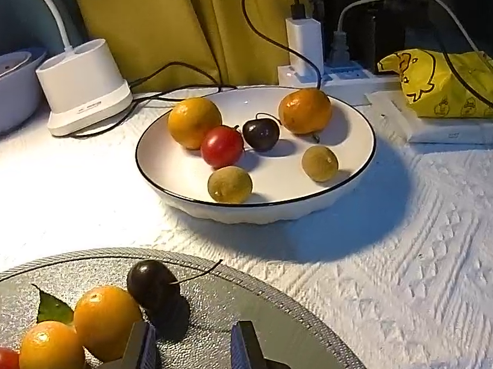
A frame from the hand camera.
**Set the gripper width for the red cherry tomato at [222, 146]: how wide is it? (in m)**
0.032 m.

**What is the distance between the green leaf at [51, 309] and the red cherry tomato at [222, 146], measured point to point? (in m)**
0.159 m.

